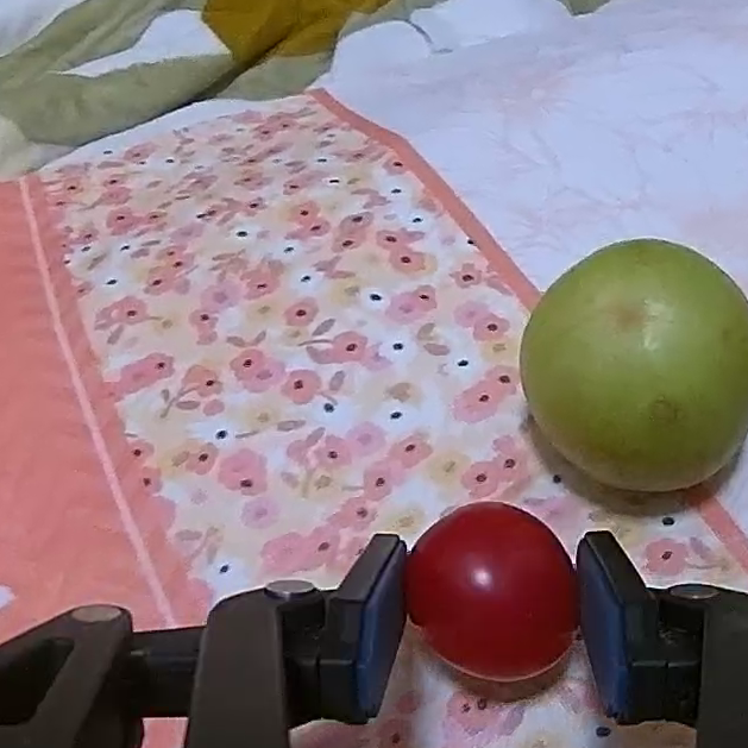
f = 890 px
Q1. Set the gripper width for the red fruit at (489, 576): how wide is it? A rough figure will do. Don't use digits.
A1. Three centimetres.

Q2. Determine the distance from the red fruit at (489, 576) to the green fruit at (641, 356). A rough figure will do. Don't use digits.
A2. Five centimetres.

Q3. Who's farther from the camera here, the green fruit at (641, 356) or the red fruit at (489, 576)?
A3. The green fruit.

